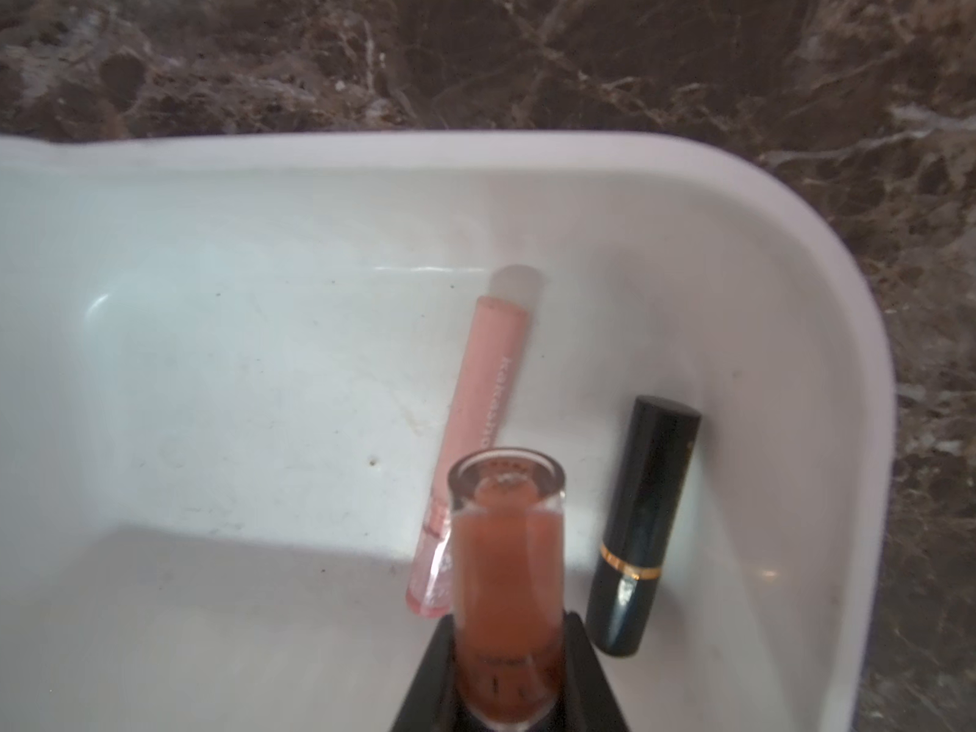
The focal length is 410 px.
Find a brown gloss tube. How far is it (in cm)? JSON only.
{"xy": [505, 484], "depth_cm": 7.9}
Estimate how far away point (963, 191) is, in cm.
12.3
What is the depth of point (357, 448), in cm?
14.9
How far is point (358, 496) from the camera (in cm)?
15.2
